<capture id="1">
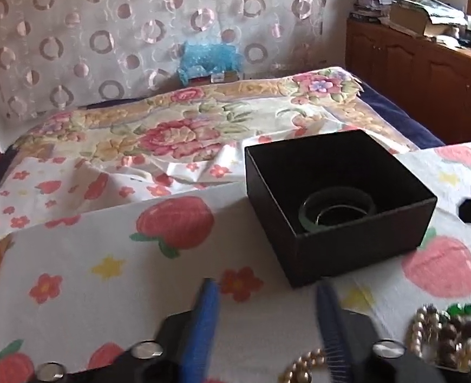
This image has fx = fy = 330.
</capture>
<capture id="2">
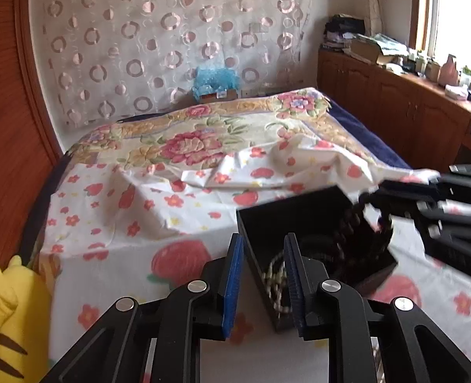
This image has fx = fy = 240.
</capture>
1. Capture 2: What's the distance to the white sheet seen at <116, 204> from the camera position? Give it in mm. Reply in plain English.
Roughly 669 mm.
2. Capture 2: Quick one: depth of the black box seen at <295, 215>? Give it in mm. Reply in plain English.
Depth: 278 mm.
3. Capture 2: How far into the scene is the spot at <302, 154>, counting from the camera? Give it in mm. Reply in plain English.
Depth: 801 mm.
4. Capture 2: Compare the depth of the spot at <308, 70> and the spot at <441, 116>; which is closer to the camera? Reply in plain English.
The spot at <441, 116> is closest.
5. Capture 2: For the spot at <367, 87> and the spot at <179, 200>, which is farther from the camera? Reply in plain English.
The spot at <367, 87> is further.
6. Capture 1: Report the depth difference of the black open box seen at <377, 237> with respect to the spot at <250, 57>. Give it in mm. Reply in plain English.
That's about -1816 mm.
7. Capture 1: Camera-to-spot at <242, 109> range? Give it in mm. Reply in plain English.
About 1242 mm from the camera.
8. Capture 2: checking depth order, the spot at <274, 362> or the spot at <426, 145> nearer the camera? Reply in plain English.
I'd say the spot at <274, 362>.
